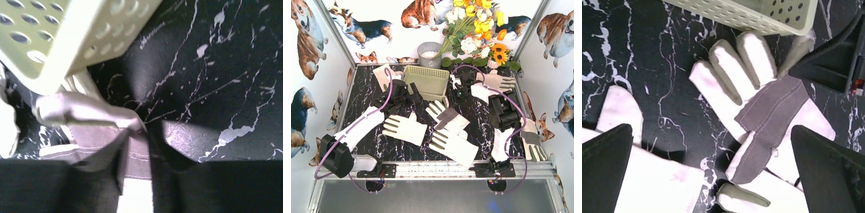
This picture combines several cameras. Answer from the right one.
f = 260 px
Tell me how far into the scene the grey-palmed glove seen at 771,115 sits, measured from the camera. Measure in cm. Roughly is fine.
37 cm
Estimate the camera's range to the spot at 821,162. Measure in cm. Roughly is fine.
11 cm
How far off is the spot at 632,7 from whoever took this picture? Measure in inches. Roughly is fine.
11 in
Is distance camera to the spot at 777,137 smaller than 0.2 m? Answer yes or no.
no
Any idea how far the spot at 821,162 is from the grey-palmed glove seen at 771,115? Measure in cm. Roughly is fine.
26 cm
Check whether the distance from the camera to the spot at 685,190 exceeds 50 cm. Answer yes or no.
no
